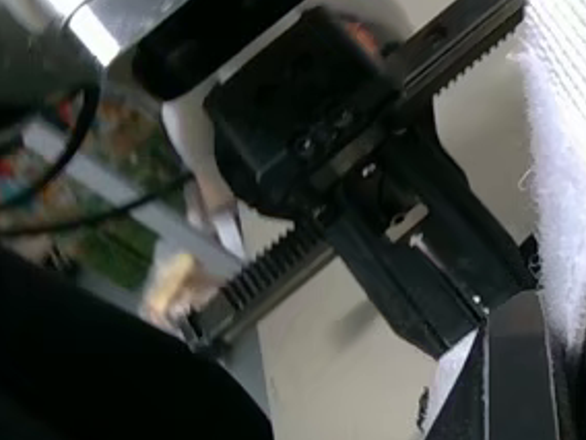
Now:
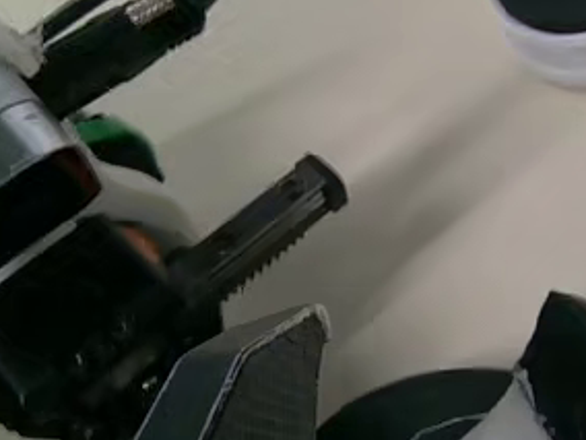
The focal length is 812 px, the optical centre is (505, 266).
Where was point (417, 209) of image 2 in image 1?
out of view
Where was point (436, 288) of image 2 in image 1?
out of view
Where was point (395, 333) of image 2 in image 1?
out of view
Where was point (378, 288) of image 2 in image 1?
out of view
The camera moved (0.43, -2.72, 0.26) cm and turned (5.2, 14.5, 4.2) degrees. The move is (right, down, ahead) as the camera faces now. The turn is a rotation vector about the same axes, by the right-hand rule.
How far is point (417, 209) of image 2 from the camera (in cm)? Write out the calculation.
In image 1: out of view, so can't triangulate
Depth ~ 24.0 cm
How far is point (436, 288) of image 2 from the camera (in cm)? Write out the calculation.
In image 1: out of view, so can't triangulate
Depth ~ 21.9 cm
